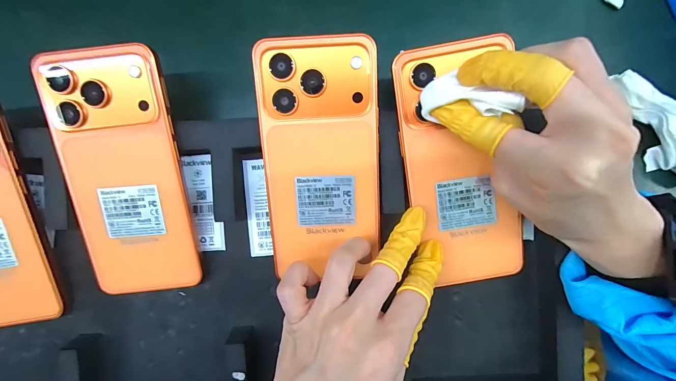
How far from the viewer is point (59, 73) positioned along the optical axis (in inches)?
7.42

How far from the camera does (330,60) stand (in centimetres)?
19.1

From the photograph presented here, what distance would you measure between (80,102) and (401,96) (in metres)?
0.200

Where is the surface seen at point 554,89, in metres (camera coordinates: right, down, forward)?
(0.097, -0.045, 0.140)

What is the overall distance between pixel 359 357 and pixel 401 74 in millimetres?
165

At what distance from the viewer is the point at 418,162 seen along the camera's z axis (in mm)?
207

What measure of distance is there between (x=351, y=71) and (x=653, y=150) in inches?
9.50

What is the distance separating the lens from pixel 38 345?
0.794 feet

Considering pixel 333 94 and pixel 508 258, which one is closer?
pixel 333 94

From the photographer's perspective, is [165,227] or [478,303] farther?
[478,303]

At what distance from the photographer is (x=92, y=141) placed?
8.02 inches

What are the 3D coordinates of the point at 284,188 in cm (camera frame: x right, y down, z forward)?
(-3.6, -0.2, 21.3)

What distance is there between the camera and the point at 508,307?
24.0cm

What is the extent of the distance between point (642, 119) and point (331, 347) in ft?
0.921

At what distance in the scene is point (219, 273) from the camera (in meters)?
0.241

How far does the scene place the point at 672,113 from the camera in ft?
0.756

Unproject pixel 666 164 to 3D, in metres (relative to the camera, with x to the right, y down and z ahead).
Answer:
(0.248, -0.020, 0.237)

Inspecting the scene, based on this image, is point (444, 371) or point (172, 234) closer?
point (172, 234)

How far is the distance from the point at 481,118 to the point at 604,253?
0.378 feet

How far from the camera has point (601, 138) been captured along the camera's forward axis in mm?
143

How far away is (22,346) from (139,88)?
0.733 feet
